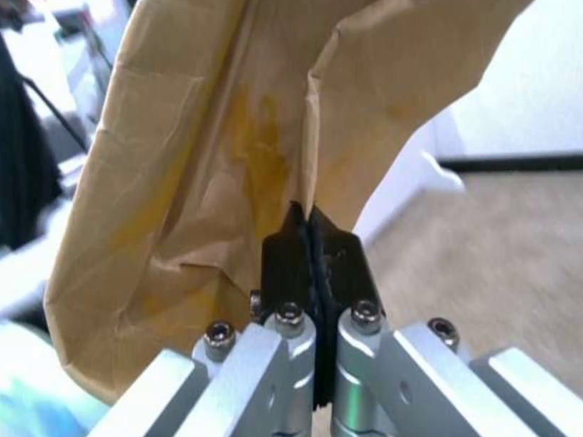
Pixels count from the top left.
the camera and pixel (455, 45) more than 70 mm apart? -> Yes
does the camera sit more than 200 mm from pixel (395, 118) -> No
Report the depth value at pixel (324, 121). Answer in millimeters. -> 145 mm
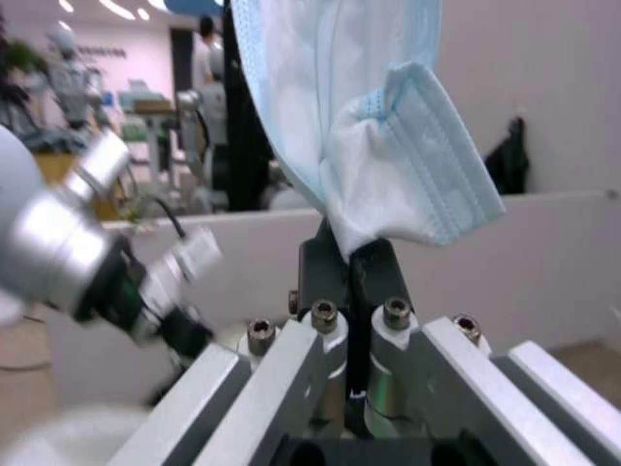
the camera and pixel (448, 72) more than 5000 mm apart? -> No
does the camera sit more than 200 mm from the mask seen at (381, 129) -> No
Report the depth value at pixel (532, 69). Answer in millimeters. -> 1441 mm
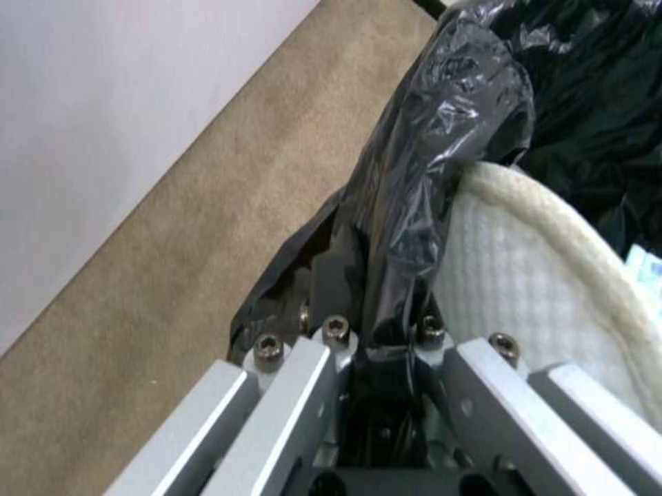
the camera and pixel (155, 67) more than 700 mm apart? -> No
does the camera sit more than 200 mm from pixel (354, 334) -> No
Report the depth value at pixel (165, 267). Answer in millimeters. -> 526 mm
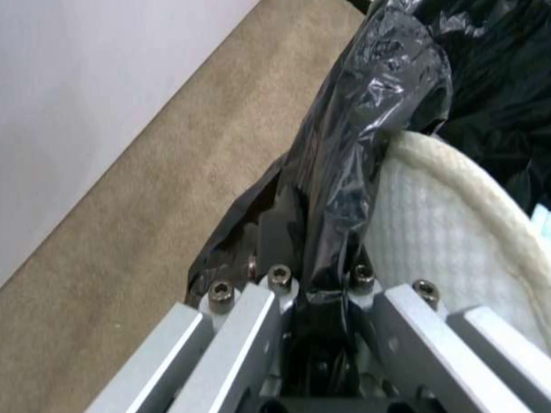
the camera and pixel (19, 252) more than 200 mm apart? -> Yes
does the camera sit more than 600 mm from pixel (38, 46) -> No
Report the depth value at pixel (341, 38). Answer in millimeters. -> 1067 mm
